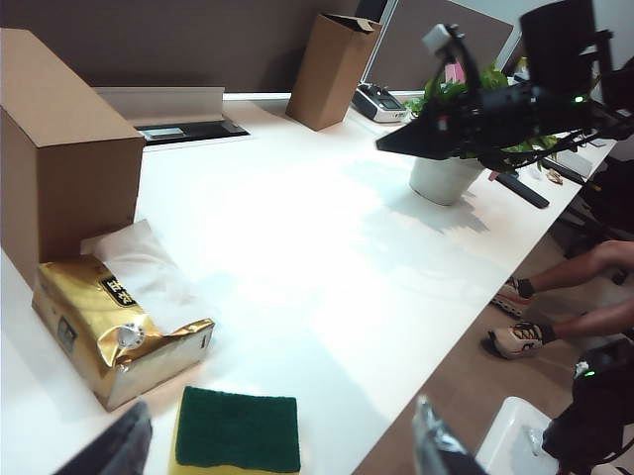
Input: To centre the tissue pack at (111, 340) in a zoomed-in view, which direction should the image itself be dragged, left or right? Answer in JSON.
Output: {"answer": "right"}
Input: Suppose the tissue pack moved straight down the image without any sideways drift. Would it end up in the right half of the frame? Answer in JSON.
Output: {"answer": "no"}
Input: Which of the tissue pack or the sponge leaves more empty space between itself and the top of the image? Answer in JSON.
Output: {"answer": "the sponge"}
